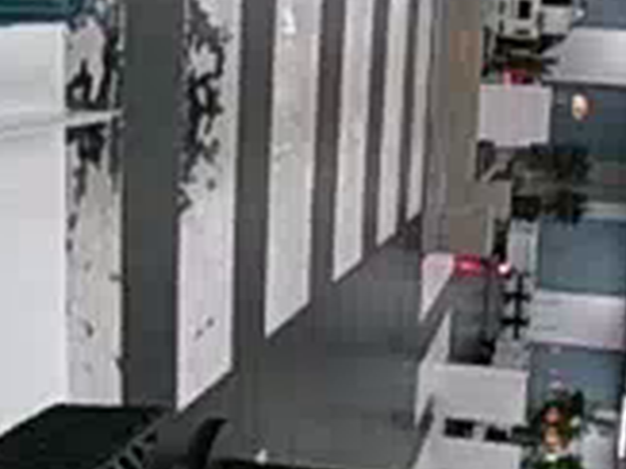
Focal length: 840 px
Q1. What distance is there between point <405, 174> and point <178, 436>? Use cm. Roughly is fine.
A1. 340

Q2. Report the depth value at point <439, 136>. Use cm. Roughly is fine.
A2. 683

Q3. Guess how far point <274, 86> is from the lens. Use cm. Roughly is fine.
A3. 320

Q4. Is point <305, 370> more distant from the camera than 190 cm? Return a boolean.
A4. true

